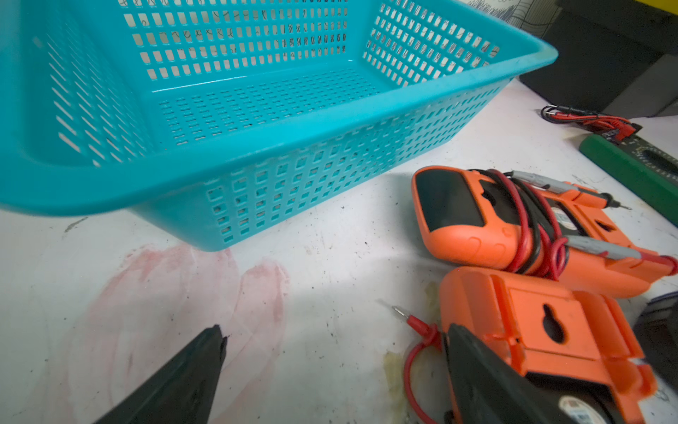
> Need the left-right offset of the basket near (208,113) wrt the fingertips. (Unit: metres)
It comes to 0.128 m left.
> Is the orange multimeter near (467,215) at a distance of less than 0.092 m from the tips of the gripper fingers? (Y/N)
N
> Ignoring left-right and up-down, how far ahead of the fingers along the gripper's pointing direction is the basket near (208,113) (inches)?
7.6 in from the fingertips.
